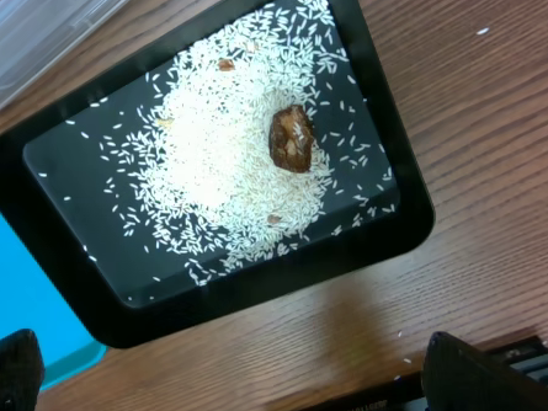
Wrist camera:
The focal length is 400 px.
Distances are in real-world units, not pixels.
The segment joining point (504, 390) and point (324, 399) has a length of 0.309 m.
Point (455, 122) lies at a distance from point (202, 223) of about 0.190 m.
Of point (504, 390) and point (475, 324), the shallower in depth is point (504, 390).
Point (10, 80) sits 0.264 m from the camera.
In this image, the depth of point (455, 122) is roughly 0.278 m.
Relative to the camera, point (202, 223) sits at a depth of 0.307 m.
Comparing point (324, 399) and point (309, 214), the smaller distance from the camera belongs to point (309, 214).
